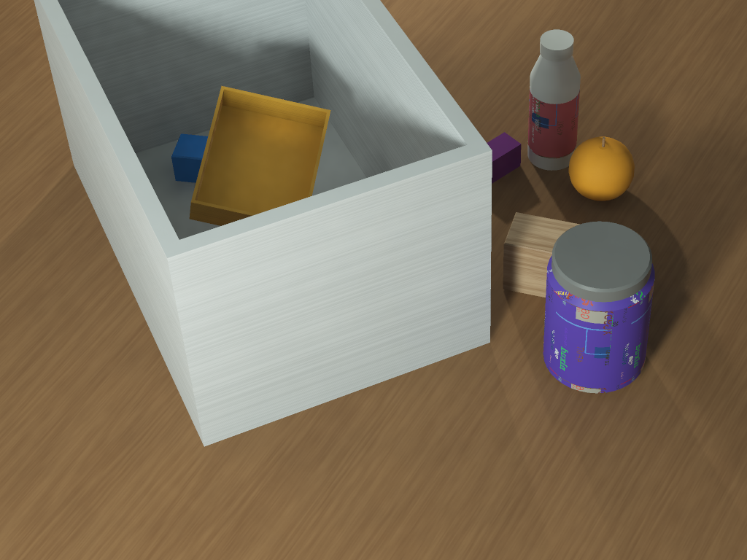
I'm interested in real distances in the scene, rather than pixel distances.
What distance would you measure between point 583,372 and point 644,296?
0.09 m

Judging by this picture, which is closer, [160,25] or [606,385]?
[606,385]

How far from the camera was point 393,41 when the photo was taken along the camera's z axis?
1.33 meters

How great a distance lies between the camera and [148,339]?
4.621ft

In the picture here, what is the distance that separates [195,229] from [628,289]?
437 mm

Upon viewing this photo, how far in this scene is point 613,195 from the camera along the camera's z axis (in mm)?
1479

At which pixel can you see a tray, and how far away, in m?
(257, 156), 1.414 m

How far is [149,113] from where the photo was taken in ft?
5.08

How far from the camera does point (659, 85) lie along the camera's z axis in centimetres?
161.2

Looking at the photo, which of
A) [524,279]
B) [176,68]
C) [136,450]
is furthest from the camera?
[176,68]

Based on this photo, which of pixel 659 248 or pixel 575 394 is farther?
pixel 659 248

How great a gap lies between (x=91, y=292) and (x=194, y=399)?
0.22 metres

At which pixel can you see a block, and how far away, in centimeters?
(504,155), 151.3 centimeters

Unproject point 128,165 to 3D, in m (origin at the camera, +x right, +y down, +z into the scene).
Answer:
(-0.187, -0.088, 1.236)

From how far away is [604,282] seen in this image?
1.26m

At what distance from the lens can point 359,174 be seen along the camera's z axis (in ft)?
5.04

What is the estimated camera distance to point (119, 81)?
150.7cm

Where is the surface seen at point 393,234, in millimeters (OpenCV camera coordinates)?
(15, -35, 1247)

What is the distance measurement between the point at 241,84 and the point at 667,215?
0.43m
